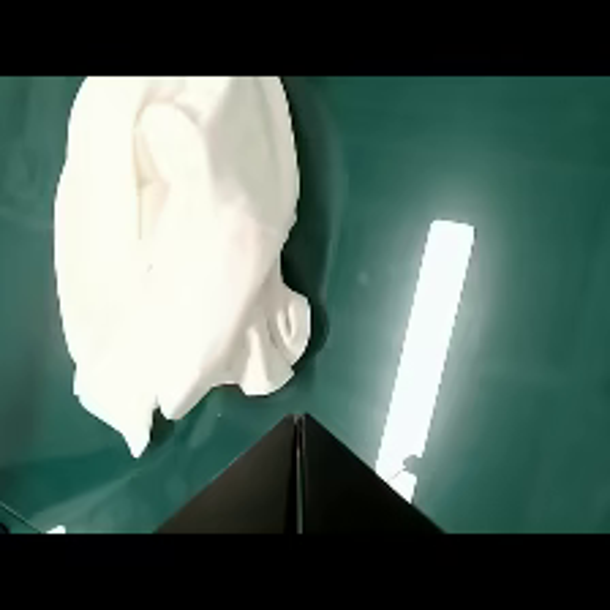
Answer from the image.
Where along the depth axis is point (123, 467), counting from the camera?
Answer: Depth: 22.1 inches.
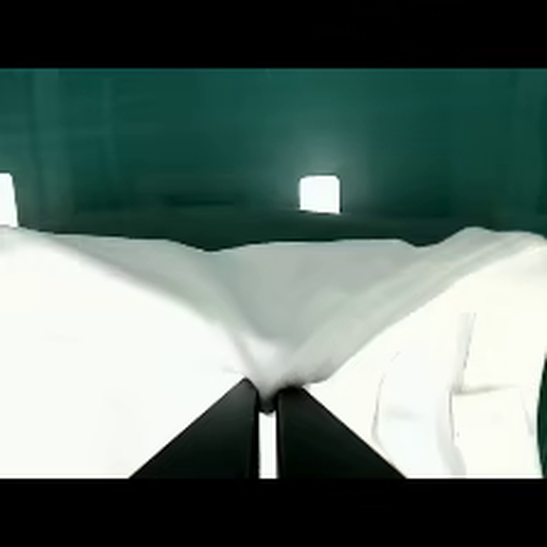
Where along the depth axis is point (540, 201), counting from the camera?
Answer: Depth: 9.7 inches.
